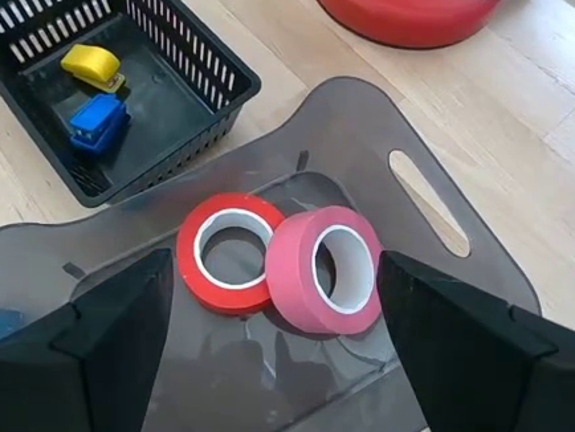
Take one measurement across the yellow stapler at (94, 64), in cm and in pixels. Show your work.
Real size: about 2.6 cm
Opposite edges: (85, 83), (103, 48)
Apparent size = sqrt((103 - 85)^2 + (83 - 48)^2) = 39 px
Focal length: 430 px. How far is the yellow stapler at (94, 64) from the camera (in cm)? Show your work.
Depth = focal length * real size / apparent size = 430 * 2.6 / 39 = 28.7 cm
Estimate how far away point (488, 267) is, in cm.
25.1
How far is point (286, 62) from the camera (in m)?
0.303
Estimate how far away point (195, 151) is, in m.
0.257
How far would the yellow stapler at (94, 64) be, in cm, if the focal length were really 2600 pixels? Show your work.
Depth = focal length * real size / apparent size = 2600 * 2.6 / 39 = 173.3 cm
